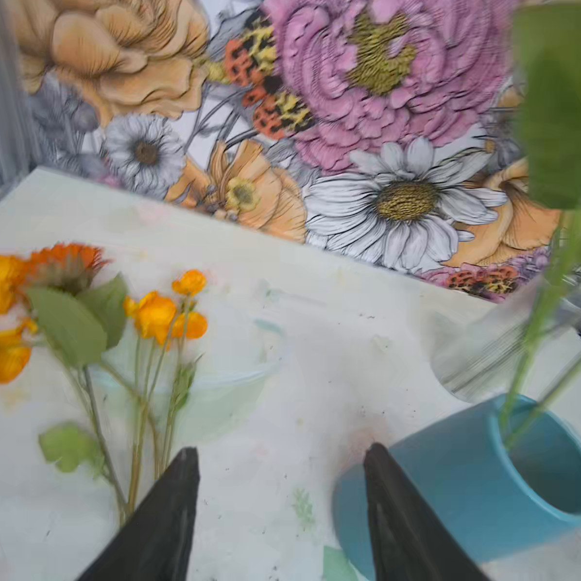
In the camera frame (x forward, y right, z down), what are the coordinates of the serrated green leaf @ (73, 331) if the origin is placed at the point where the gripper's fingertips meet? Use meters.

[0.222, -0.202, -0.004]

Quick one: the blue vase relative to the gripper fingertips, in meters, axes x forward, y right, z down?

[0.090, 0.127, 0.066]

